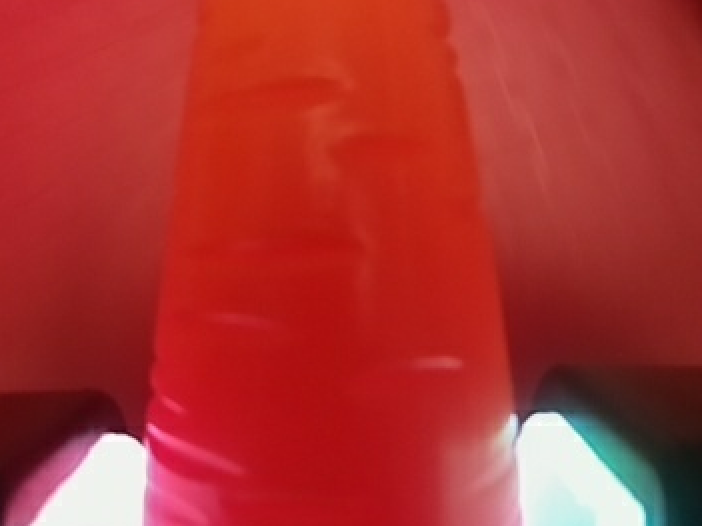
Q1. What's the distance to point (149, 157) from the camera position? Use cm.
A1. about 11.4 centimeters

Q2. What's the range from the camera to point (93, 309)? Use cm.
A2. about 11.8 centimeters

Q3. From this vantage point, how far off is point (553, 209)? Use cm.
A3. about 11.9 centimeters

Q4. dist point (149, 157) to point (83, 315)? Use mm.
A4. about 31 millimeters

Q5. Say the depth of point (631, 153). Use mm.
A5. about 118 millimeters

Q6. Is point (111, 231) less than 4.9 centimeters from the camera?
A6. no

